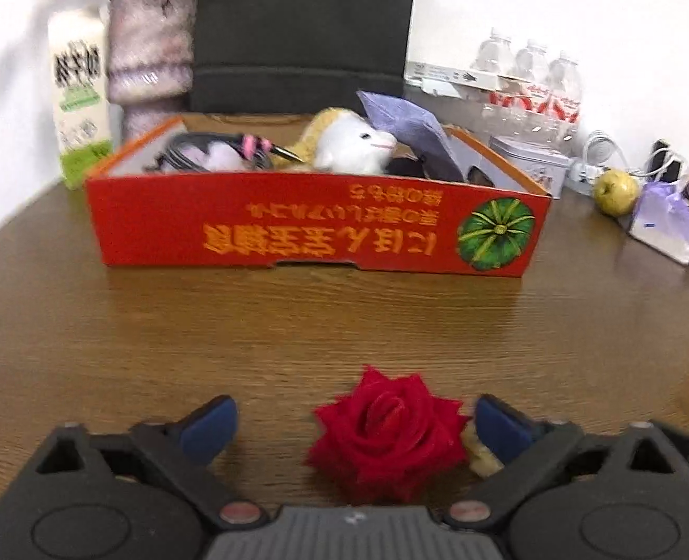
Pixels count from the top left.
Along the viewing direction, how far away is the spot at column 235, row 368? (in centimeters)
That's 18.7 cm.
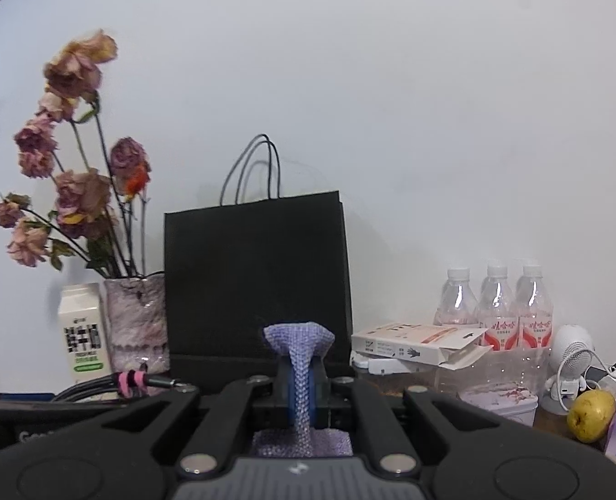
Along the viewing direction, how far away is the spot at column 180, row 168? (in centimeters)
That's 55.3 cm.
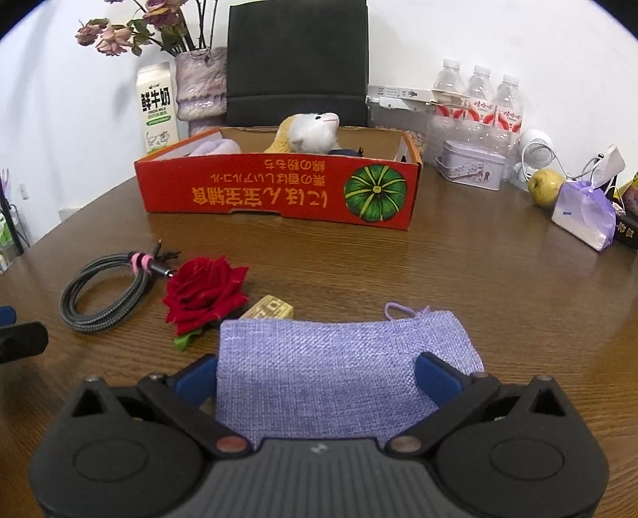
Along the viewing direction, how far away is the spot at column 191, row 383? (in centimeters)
That's 10.1 cm.
